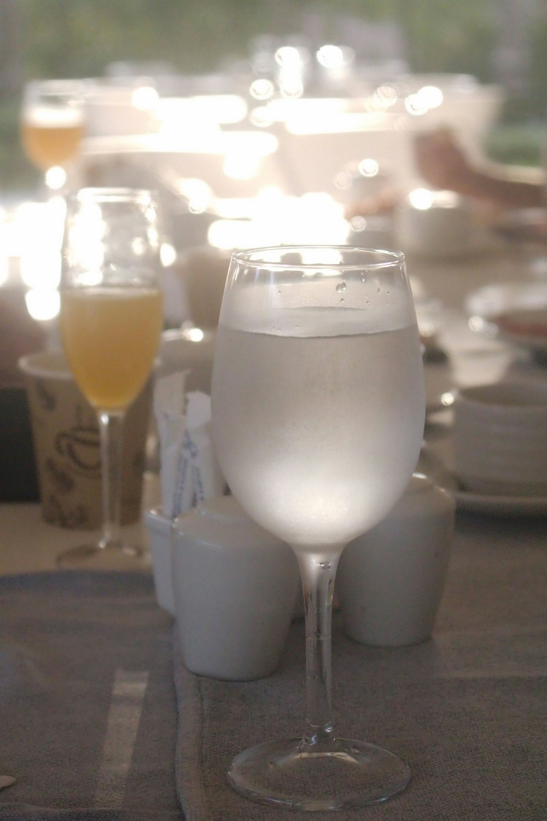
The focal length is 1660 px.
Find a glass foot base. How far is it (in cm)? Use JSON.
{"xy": [318, 774], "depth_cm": 57.9}
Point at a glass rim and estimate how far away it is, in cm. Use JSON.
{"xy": [317, 264], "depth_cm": 56.3}
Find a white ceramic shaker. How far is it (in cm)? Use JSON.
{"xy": [231, 591], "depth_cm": 64.7}
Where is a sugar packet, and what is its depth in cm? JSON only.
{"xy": [185, 446], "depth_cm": 71.5}
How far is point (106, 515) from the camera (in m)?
0.809
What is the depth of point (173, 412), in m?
0.725
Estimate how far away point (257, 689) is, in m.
0.646
